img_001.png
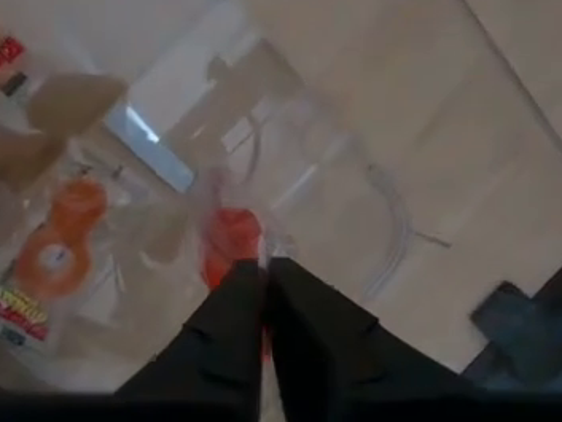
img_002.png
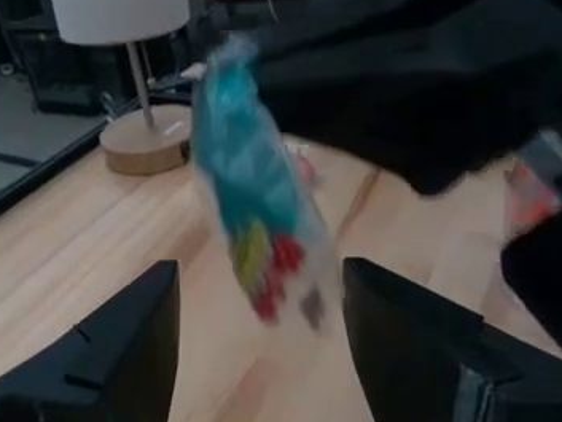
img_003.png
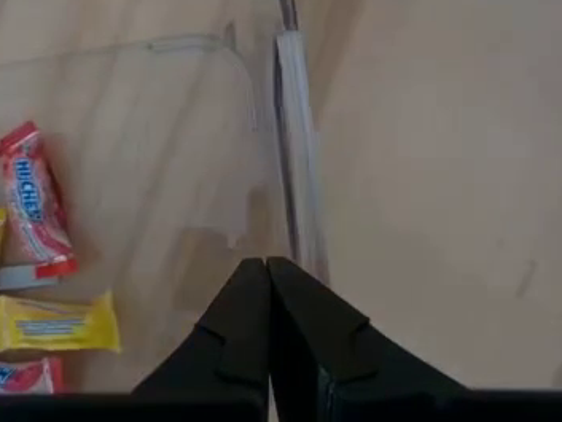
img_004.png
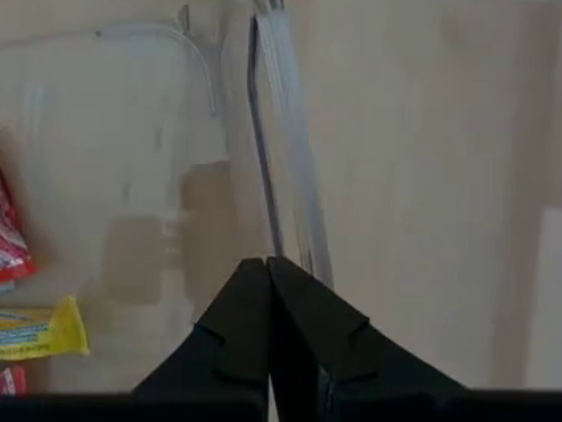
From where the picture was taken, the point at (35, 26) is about 18.9 cm away.
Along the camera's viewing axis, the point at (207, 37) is 19.5 cm out.
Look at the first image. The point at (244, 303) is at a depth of 8.2 cm.
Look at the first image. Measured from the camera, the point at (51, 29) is 16.2 cm away.
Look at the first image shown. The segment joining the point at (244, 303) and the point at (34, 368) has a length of 13.8 cm.
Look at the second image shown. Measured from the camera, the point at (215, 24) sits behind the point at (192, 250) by 310.8 cm.
